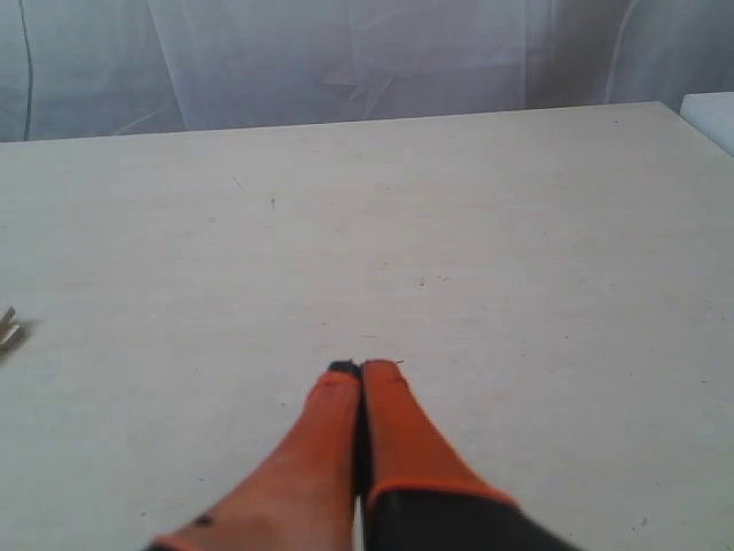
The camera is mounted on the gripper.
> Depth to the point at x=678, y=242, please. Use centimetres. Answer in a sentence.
From the lens, the point at x=678, y=242 is about 44.1 cm away.
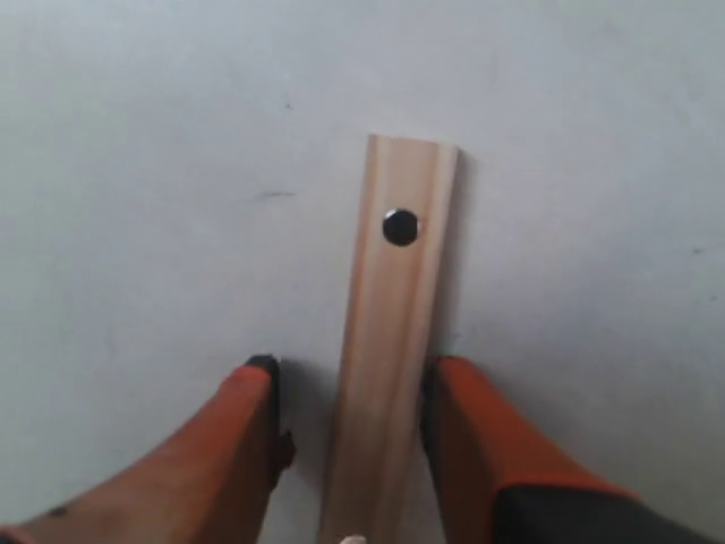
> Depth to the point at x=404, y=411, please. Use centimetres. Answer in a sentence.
From the lens, the point at x=404, y=411 is about 11.4 cm away.
